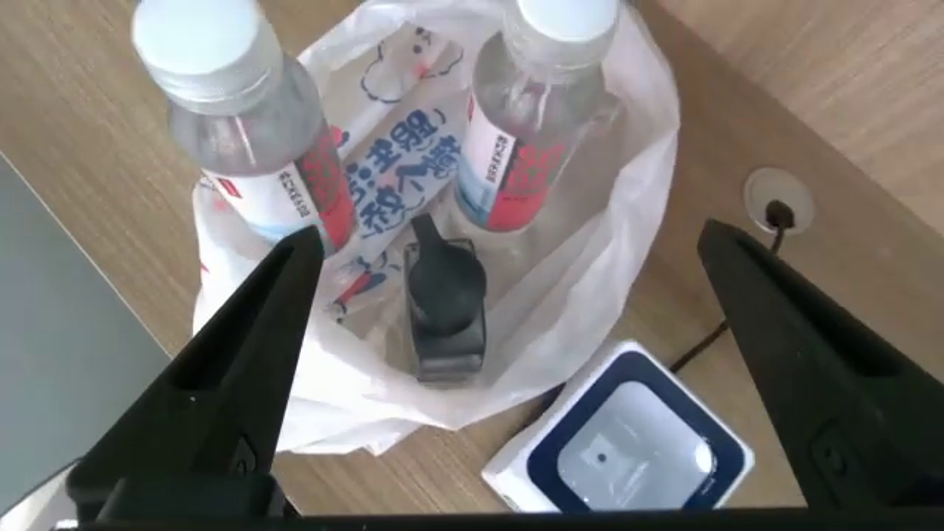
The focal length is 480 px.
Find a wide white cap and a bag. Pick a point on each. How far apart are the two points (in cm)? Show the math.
Wide white cap: pixel (565, 24), depth ≈ 16.0 cm
Bag: pixel (391, 73), depth ≈ 33.5 cm
Difference in the image plane ≈ 10.2 cm
Depth difference = 33.5 - 16.0 = 17.5 cm
Distance = √(difference in the image plane² + depth difference²) = √(10.2² + 17.5²) = 20.3 cm
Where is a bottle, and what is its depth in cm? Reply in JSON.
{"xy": [280, 196], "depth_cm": 19.4}
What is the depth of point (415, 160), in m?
0.347
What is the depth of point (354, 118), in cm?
33.6
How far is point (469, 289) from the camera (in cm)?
21.9
